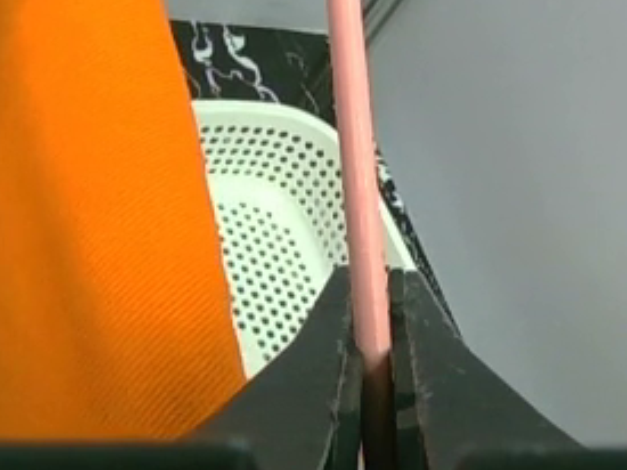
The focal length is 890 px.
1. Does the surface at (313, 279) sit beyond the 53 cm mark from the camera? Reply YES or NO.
YES
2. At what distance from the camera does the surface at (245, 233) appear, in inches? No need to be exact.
approximately 30 in
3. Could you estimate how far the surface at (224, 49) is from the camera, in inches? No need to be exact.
approximately 34 in
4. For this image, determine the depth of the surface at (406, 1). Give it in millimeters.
approximately 885 mm
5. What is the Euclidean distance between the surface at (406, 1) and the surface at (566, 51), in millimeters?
approximately 215 mm
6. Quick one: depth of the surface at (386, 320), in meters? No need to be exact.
approximately 0.12 m
